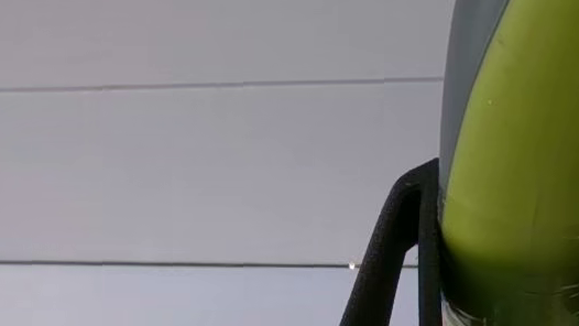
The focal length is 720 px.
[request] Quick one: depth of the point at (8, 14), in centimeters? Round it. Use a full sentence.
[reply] The point at (8, 14) lies at roughly 30 centimeters from the camera.
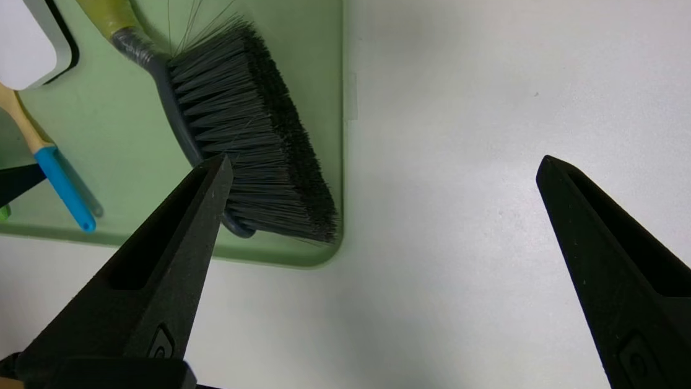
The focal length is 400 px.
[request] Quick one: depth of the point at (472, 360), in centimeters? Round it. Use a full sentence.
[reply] The point at (472, 360) lies at roughly 31 centimeters from the camera.
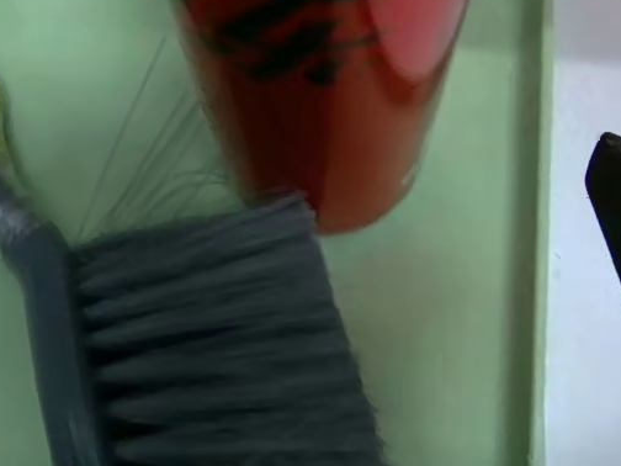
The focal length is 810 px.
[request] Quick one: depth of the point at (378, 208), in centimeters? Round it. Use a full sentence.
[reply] The point at (378, 208) lies at roughly 22 centimeters from the camera.
